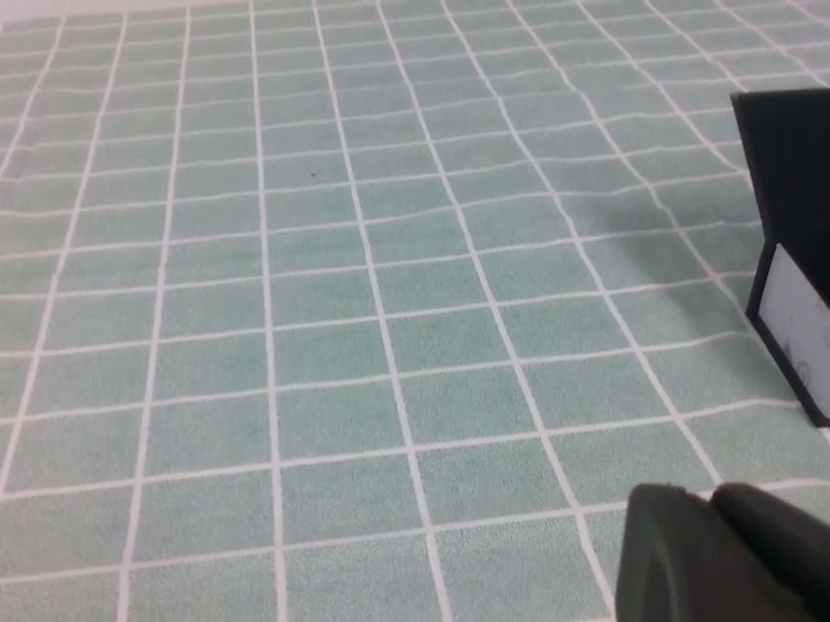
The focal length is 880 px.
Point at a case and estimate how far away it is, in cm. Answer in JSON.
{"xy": [795, 220], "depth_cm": 33.4}
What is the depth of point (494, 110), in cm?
53.1
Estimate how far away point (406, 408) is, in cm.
33.4
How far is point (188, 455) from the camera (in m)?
0.323
